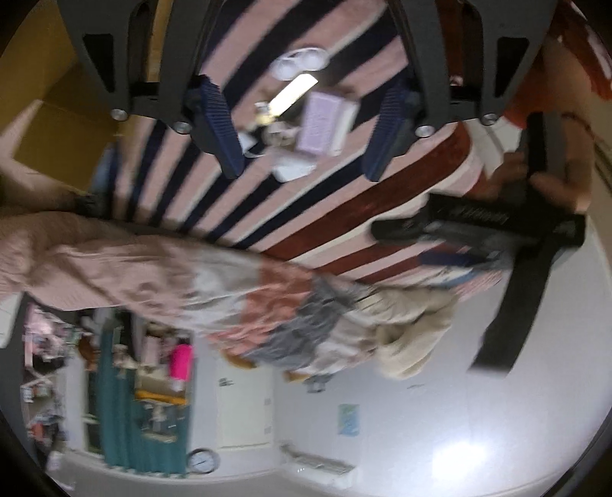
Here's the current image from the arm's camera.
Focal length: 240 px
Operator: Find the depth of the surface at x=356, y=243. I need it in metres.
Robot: 0.51
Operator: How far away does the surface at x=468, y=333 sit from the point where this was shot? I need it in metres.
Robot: 1.60
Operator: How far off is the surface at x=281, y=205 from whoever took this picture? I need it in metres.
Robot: 0.42
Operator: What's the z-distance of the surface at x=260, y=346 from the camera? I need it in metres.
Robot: 0.68
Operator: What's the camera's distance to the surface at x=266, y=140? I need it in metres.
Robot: 0.29
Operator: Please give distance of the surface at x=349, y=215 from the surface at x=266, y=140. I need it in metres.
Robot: 0.21
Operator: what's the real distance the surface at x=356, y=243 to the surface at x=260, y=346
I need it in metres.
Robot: 0.45
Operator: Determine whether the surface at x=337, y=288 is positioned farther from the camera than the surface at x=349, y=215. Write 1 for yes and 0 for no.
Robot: 1
